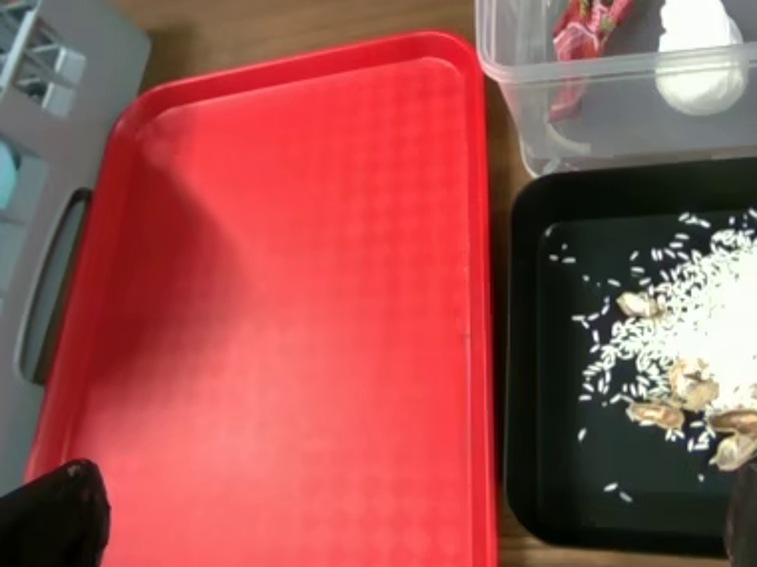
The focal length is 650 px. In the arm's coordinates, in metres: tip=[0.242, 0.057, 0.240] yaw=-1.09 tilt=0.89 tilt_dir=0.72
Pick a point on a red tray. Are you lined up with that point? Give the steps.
Red tray: pixel (269, 388)
Spot straight below the gripper: (556, 532)
Gap right in the picture ≈ -0.168 m
Gap up in the picture ≈ 0.081 m
Picture right, in the arm's axes = (cos(yaw), sin(yaw)) = (cos(-1.09), sin(-1.09)) = (0.462, -0.887)
Picture up, in the arm's axes = (-sin(yaw), cos(yaw)) = (0.887, 0.462)
Move = gap right × picture right + gap up × picture up = -0.168 × (0.462, -0.887) + 0.081 × (0.887, 0.462) = (-0.006, 0.186) m
Target = tip + move = (0.242, 0.057) + (-0.006, 0.186) = (0.236, 0.243) m
Length of the move = √((-0.006)² + 0.186²) = 0.186 m
Lined up (within 0.02 m)? 0.186 ≥ 0.02, so no
